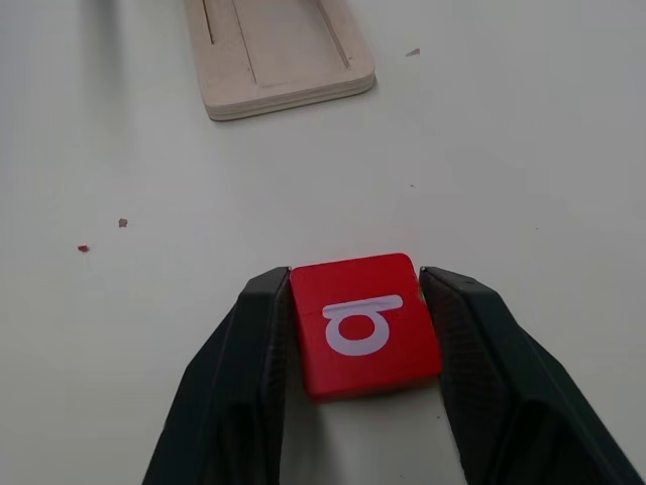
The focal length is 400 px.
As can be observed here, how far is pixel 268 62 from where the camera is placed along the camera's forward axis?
144 millimetres

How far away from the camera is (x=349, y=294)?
0.091m

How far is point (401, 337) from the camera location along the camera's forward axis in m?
0.088

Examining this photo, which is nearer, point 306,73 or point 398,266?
point 398,266

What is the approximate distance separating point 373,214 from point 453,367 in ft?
0.175

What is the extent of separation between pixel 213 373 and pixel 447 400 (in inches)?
2.04

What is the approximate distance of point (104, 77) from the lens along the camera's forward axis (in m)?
0.146

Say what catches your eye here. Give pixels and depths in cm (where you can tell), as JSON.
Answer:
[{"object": "wooden tray", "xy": [278, 56], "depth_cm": 14.5}, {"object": "red letter block", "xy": [363, 323], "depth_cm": 8.9}, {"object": "pale table", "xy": [506, 151]}]

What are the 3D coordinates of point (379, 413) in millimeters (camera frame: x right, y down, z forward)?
(15, 41, 96)

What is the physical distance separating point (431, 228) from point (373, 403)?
0.052 metres

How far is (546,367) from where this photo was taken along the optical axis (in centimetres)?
6.3

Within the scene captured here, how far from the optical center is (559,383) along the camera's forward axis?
62 mm

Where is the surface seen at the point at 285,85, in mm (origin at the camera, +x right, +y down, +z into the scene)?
(-12, -55, 139)

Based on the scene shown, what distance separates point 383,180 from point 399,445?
7.5 cm

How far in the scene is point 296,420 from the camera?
0.095m

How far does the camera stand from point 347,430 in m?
0.094

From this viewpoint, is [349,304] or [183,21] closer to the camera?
[349,304]

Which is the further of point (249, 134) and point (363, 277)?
point (249, 134)
